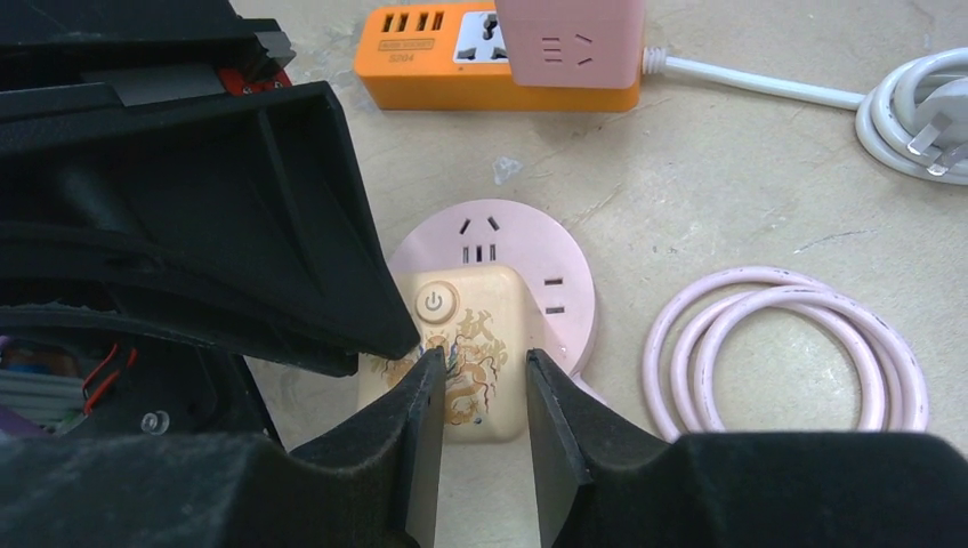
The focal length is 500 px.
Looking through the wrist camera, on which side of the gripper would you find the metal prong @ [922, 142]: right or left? Right.
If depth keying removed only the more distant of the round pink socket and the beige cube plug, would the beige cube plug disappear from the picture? No.
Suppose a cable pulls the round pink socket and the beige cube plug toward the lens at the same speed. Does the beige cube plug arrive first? Yes.
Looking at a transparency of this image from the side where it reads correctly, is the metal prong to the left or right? Right.
